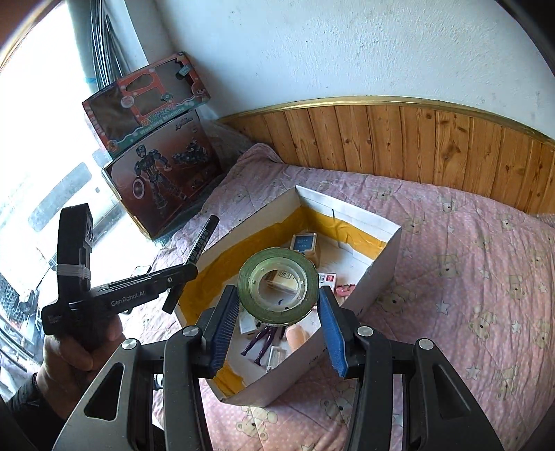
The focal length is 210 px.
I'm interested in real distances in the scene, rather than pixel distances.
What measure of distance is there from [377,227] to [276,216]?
0.19 meters

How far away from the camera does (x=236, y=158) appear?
0.80 metres

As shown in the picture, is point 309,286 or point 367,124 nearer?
point 309,286

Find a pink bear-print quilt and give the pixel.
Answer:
(468, 271)

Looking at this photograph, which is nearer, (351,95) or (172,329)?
(172,329)

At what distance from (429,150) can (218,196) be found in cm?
66.4

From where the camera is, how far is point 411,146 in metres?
0.43

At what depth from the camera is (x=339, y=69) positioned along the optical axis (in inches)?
15.92

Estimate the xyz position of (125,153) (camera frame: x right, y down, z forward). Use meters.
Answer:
(-0.500, -0.269, 0.536)

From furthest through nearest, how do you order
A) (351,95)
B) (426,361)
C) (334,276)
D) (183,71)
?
(183,71) > (351,95) > (334,276) > (426,361)

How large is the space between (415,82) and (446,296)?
0.45 meters

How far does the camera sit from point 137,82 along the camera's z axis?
511 millimetres

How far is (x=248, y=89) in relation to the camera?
0.61 meters

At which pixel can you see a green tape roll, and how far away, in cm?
[278,281], 37.1 cm

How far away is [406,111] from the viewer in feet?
1.23

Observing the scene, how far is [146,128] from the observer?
0.58 m

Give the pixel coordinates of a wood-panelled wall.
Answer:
(416,146)

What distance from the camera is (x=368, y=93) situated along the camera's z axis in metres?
0.41

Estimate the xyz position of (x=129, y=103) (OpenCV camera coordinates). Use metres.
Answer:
(-0.531, -0.476, 0.519)

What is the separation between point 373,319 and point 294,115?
0.59m
